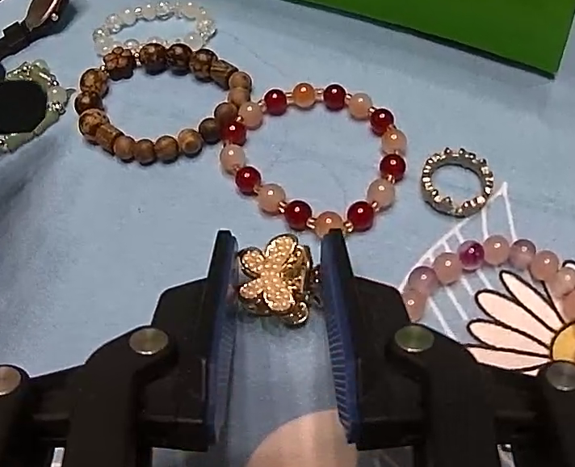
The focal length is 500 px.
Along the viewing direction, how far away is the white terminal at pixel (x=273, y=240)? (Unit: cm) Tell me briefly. I'd need a view that shows the white terminal, and this one doesn't.
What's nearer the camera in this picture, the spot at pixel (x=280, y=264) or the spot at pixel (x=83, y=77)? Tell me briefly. Closer: the spot at pixel (x=280, y=264)
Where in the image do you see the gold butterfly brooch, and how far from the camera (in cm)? (x=275, y=284), 13 centimetres
